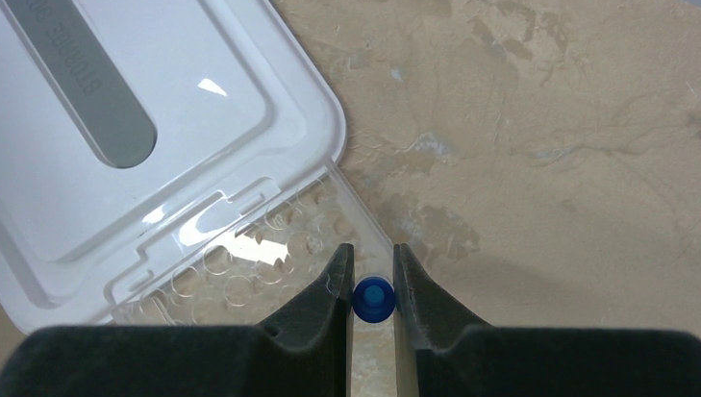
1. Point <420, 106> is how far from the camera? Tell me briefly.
About 24.4 cm.
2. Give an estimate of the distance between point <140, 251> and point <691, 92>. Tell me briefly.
They're about 32.8 cm apart.
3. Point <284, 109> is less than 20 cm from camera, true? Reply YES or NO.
NO
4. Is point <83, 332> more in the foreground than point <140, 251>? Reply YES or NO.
YES
